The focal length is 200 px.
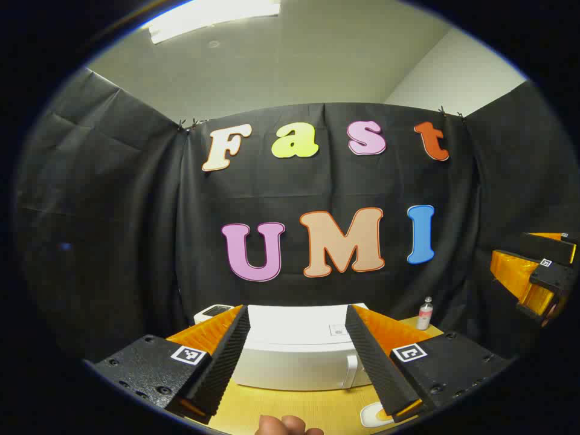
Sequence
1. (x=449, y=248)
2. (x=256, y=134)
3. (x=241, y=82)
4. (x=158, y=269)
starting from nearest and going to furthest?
(x=449, y=248), (x=158, y=269), (x=256, y=134), (x=241, y=82)

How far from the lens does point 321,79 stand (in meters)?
1.38

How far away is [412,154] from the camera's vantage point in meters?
0.81

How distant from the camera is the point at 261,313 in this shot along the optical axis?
0.55m

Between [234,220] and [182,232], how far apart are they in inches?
12.33

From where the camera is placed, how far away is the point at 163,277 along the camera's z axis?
2.605ft

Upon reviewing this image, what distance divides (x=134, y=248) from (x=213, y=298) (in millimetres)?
485

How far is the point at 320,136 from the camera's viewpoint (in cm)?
92.5

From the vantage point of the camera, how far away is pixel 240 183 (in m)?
0.93

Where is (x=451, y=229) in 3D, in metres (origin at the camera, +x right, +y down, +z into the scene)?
(0.764, 0.061, 0.683)

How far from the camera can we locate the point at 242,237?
0.88m

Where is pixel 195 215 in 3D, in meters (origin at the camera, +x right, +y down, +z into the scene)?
(-0.494, -0.015, 0.926)

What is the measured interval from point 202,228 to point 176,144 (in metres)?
0.63

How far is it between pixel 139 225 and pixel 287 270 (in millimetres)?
728

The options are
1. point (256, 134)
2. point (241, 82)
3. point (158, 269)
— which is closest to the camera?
point (158, 269)

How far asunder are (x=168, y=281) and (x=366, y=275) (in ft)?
3.21

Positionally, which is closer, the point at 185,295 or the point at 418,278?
the point at 418,278

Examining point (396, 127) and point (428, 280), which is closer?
point (428, 280)

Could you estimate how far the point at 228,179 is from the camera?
0.94m

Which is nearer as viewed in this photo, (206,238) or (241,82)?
(206,238)

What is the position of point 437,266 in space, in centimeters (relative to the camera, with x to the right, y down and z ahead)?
(68.0, 25.1, 67.5)

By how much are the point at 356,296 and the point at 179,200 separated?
3.438ft

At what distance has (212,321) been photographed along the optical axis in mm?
113
